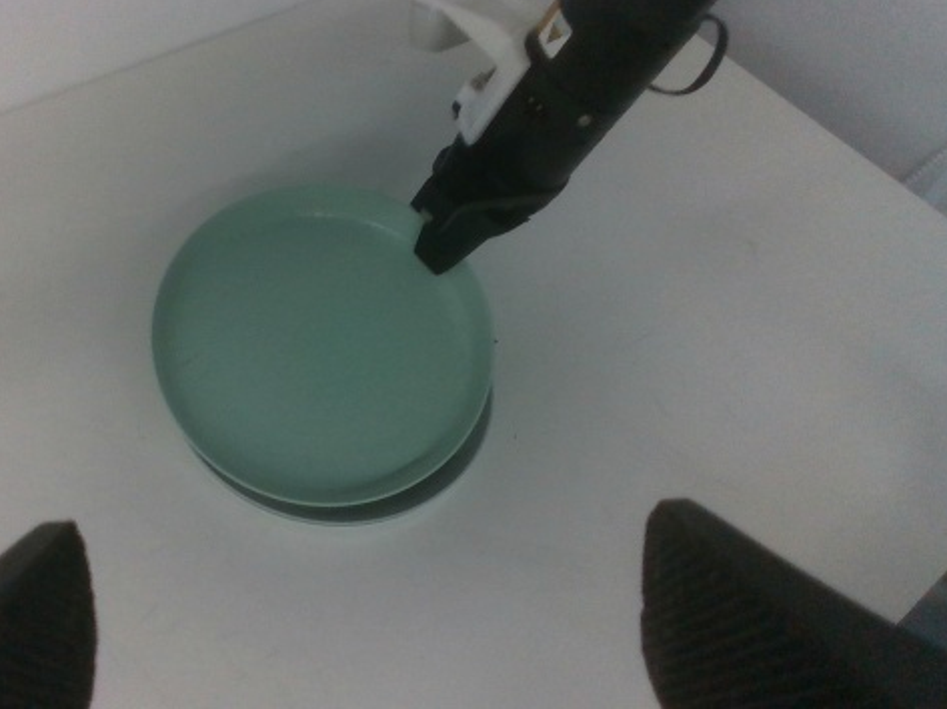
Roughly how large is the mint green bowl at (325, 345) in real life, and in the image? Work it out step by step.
Actual size ≈ 20.1 cm
Edge pixels: (155, 358), (491, 336)
Size in pixels = √((491 - 155)² + (358 - 336)²) = 337 px
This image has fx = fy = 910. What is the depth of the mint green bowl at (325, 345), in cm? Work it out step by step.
Distance from the camera = focal length × actual size / size in pixels = 910 × 20.1 / 337 = 54.3 cm
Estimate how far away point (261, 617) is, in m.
0.467
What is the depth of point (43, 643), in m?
0.102
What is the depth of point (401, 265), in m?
0.599
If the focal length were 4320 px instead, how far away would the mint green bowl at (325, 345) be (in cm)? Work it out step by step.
Distance from the camera = focal length × actual size / size in pixels = 4320 × 20.1 / 337 = 257.7 cm
